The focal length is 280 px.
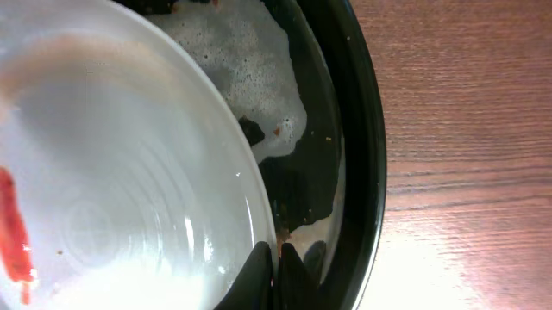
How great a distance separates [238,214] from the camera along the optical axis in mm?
111

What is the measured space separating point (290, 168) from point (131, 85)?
85 mm

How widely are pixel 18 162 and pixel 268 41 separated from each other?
5.13 inches

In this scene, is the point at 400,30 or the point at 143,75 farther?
the point at 400,30

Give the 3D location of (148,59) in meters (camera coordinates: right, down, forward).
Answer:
(-0.050, -0.038, 0.112)

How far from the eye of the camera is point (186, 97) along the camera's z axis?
0.371ft

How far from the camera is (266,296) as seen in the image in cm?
6.7

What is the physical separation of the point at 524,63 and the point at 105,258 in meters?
0.242

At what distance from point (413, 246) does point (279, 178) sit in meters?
0.090

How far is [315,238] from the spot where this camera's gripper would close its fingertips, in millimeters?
67

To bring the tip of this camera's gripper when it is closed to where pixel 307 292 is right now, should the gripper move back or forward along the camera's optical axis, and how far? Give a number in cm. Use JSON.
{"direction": "back", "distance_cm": 3.3}

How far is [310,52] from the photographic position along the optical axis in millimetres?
147

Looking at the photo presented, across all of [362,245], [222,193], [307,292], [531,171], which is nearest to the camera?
[307,292]

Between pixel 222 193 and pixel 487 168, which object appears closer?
pixel 222 193

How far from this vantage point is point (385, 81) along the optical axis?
0.510 ft

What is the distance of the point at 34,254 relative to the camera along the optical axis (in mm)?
123

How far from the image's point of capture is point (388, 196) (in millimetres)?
161

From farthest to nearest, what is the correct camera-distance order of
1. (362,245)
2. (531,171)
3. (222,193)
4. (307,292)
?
(531,171) → (362,245) → (222,193) → (307,292)

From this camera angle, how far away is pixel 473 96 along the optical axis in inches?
6.26

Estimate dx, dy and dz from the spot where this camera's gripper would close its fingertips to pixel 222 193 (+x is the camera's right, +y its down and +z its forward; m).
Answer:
(-0.020, -0.019, 0.018)

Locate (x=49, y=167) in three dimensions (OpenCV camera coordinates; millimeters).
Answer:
(-100, 6, 123)

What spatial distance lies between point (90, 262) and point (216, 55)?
0.373 ft

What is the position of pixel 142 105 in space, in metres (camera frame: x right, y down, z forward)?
(-0.054, -0.020, 0.115)

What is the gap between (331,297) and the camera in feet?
0.496

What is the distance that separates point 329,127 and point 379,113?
27 millimetres

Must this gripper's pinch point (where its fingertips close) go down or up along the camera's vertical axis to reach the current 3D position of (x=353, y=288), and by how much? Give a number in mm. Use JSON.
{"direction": "down", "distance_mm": 35}
